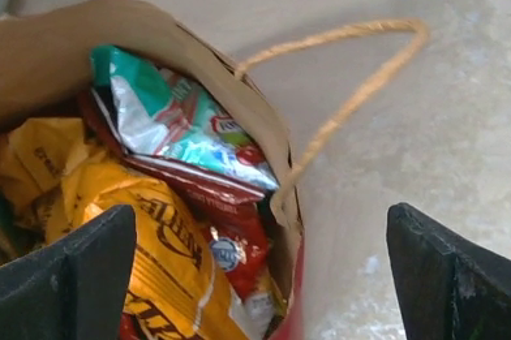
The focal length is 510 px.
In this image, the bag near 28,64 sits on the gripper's left.
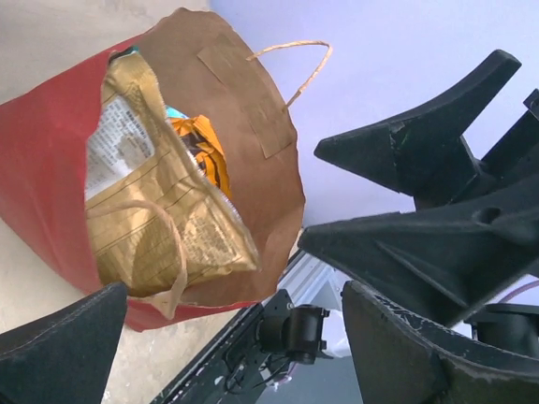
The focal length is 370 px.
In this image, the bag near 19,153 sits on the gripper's left.
